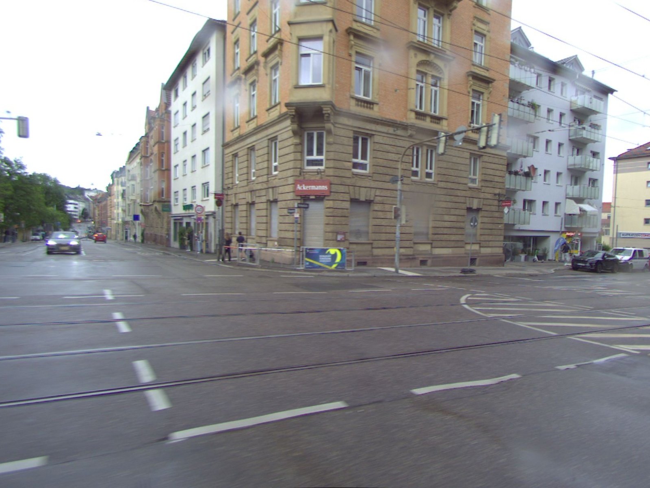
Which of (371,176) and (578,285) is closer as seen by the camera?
(578,285)

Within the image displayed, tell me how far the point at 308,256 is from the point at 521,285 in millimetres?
8649

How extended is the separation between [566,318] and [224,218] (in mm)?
24869

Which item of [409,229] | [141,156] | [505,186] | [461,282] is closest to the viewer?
[461,282]

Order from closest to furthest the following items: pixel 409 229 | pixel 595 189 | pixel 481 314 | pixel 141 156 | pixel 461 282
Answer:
pixel 481 314
pixel 461 282
pixel 409 229
pixel 595 189
pixel 141 156

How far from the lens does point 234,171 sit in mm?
28286

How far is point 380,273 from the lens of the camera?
17839 millimetres

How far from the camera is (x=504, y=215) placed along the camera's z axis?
31089 millimetres

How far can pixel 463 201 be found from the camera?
25.1 m

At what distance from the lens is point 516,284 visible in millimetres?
14418

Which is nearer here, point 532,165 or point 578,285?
point 578,285

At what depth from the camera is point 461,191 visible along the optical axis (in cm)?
2479

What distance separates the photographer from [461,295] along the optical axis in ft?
34.9

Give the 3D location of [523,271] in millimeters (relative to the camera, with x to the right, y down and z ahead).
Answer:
(11922, 1606, 23535)

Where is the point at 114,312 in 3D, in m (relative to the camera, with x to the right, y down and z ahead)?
(-3.53, 1.10, 6.86)

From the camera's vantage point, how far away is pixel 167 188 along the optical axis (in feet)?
163

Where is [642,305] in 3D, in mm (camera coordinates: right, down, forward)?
(8244, 1521, 10040)

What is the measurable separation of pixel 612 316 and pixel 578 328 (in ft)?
6.09

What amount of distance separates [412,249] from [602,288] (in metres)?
10.4

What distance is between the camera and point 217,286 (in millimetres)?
10474

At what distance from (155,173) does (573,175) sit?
4693cm

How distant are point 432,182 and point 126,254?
18.2m
